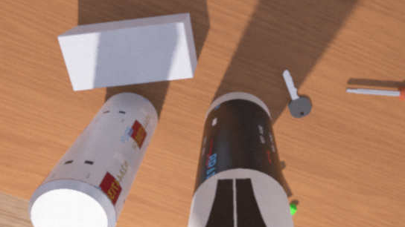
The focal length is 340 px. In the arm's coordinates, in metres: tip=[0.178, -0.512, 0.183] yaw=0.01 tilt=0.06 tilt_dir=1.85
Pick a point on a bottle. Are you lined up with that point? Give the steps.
Bottle: pixel (239, 156)
Where the gripper would land: (233, 44)
Gap right in the picture ≈ 0.003 m
Gap up in the picture ≈ -0.047 m
Picture right, in the arm's axes = (cos(yaw), sin(yaw)) = (cos(0.01), sin(0.01)) = (1.000, 0.010)
Picture up, in the arm's axes = (-sin(yaw), cos(yaw)) = (-0.010, 1.000)
Move = gap right · picture right + gap up · picture up = 0.003 · (1.000, 0.010) + (-0.047) · (-0.010, 1.000) = (0.003, -0.047) m
Target = tip + move = (0.178, -0.512) + (0.003, -0.047) = (0.181, -0.559) m
Distance to move = √(0.003² + (-0.047)²) = 0.047 m
Lined up (within 0.02 m)? 0.047 ≥ 0.02, so no
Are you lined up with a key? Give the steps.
Key: pixel (296, 100)
Where the gripper would land: (233, 44)
Gap right in the picture ≈ 0.059 m
Gap up in the picture ≈ -0.056 m
Picture right, in the arm's axes = (cos(yaw), sin(yaw)) = (cos(0.01), sin(0.01)) = (1.000, 0.010)
Picture up, in the arm's axes = (-sin(yaw), cos(yaw)) = (-0.010, 1.000)
Move = gap right · picture right + gap up · picture up = 0.059 · (1.000, 0.010) + (-0.056) · (-0.010, 1.000) = (0.060, -0.055) m
Target = tip + move = (0.178, -0.512) + (0.060, -0.055) = (0.238, -0.567) m
Distance to move = √(0.060² + (-0.055)²) = 0.081 m
Lined up (within 0.02 m)? 0.081 ≥ 0.02, so no
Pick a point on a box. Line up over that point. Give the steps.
Box: pixel (129, 51)
Where the gripper would land: (233, 44)
Gap right in the picture ≈ -0.082 m
Gap up in the picture ≈ 0.007 m (measured parallel to the ground, though from here the point appears below the landing spot)
Picture right, in the arm's axes = (cos(yaw), sin(yaw)) = (cos(0.01), sin(0.01)) = (1.000, 0.010)
Picture up, in the arm's axes = (-sin(yaw), cos(yaw)) = (-0.010, 1.000)
Move = gap right · picture right + gap up · picture up = -0.082 · (1.000, 0.010) + 0.007 · (-0.010, 1.000) = (-0.082, 0.006) m
Target = tip + move = (0.178, -0.512) + (-0.082, 0.006) = (0.096, -0.506) m
Distance to move = √((-0.082)² + 0.006²) = 0.082 m
Already lined up (within 0.02 m)? 0.082 ≥ 0.02, so no
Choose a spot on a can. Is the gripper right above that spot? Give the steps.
Can: pixel (94, 174)
Where the gripper would land: (233, 44)
Gap right in the picture ≈ -0.086 m
Gap up in the picture ≈ -0.047 m
Picture right, in the arm's axes = (cos(yaw), sin(yaw)) = (cos(0.01), sin(0.01)) = (1.000, 0.010)
Picture up, in the arm's axes = (-sin(yaw), cos(yaw)) = (-0.010, 1.000)
Move = gap right · picture right + gap up · picture up = -0.086 · (1.000, 0.010) + (-0.047) · (-0.010, 1.000) = (-0.086, -0.048) m
Target = tip + move = (0.178, -0.512) + (-0.086, -0.048) = (0.092, -0.560) m
Distance to move = √((-0.086)² + (-0.048)²) = 0.098 m
Lined up (within 0.02 m)? 0.098 ≥ 0.02, so no
